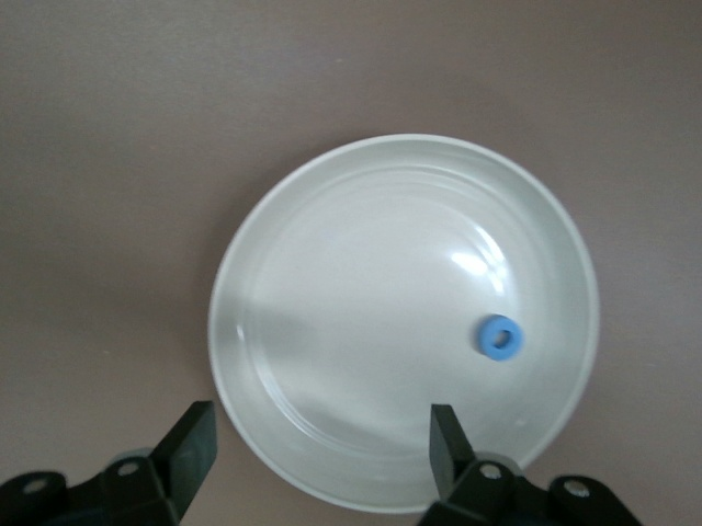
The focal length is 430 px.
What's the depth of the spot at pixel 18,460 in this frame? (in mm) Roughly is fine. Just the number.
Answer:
232
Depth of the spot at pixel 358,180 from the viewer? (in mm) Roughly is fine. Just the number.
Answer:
213
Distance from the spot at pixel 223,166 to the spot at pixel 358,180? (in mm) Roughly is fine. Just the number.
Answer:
70
